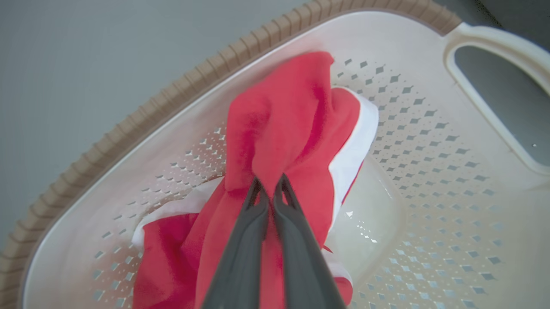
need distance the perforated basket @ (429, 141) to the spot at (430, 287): Roughly 119 millimeters
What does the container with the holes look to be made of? It looks like it's made of plastic.
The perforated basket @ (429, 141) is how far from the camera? Roughly 166 millimeters
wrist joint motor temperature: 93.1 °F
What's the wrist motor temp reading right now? 93.1 °F at the wrist motor
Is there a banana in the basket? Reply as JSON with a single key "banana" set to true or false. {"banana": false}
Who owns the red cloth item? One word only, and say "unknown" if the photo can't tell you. Unknown
